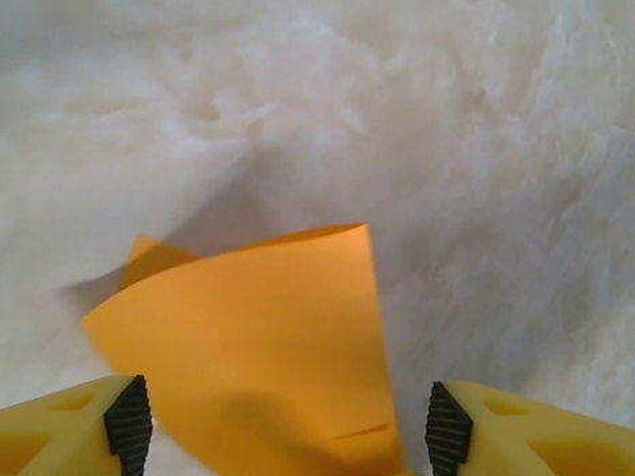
- d(the surface at <620, 359>, the surface at <585, 136>): 18.6 centimetres
- farther of the surface at <620, 359> and the surface at <533, 248>: the surface at <620, 359>
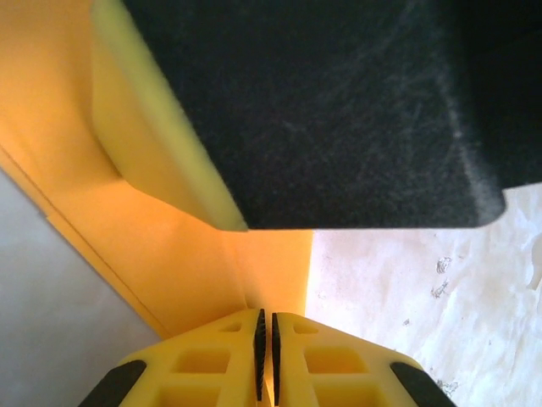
- d(the surface at <433, 357>, the surface at <430, 18>): 14.6 centimetres
- farther of the surface at <335, 292> and the surface at <121, 344>: the surface at <335, 292>
